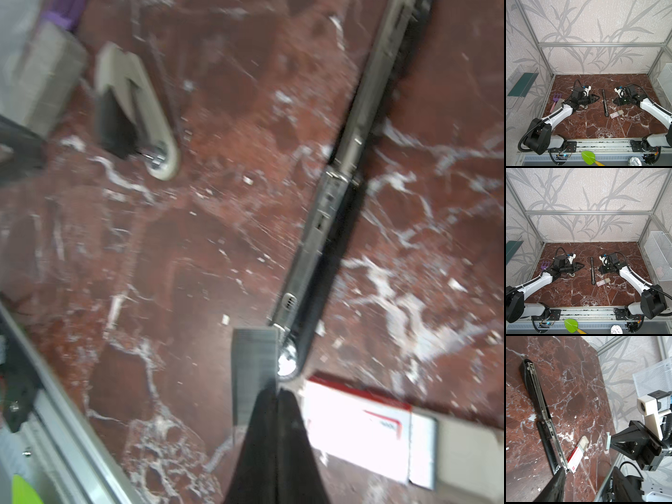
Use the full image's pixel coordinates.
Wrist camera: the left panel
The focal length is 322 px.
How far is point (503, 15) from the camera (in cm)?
20.4
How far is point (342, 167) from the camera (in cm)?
21.5
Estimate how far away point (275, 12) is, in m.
0.287
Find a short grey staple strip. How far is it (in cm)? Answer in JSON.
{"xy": [254, 367], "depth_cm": 8.6}
